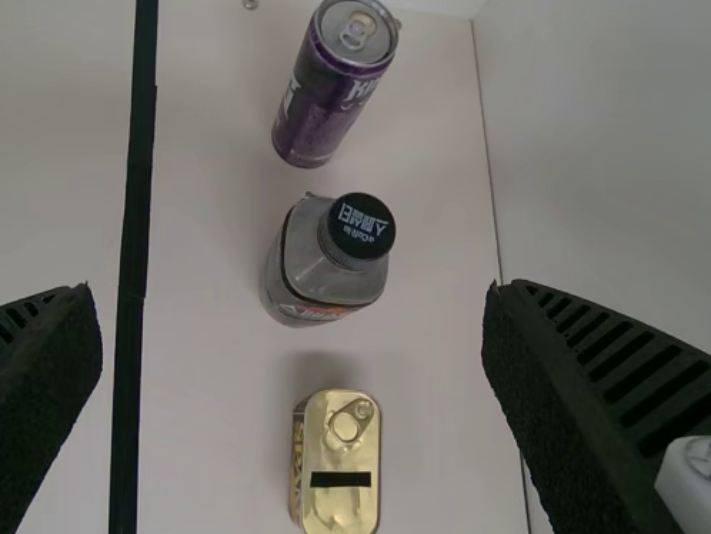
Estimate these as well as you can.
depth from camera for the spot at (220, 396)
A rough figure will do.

Roughly 16 in

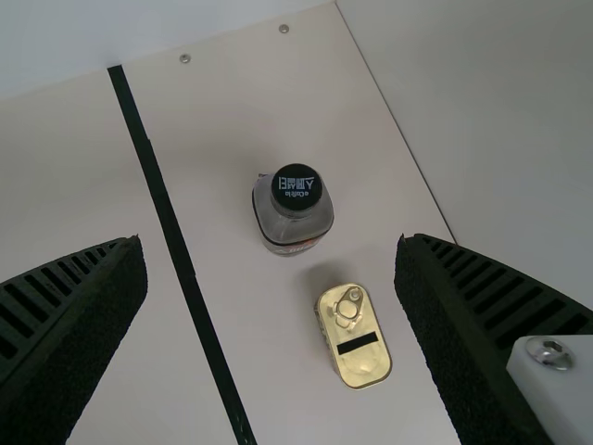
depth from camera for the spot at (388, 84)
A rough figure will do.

Roughly 18 in

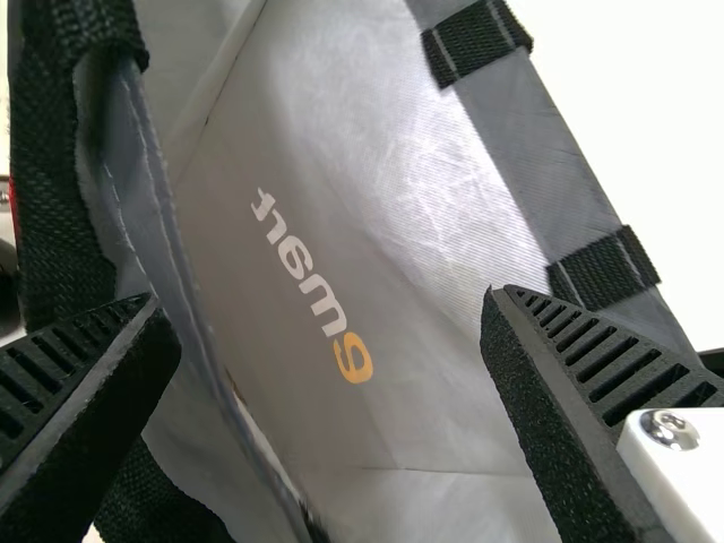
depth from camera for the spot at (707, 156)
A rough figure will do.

Roughly 17 in

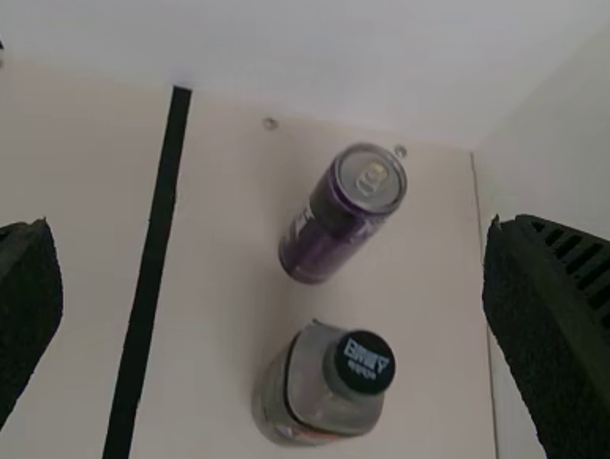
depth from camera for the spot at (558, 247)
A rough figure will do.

Roughly 4 in

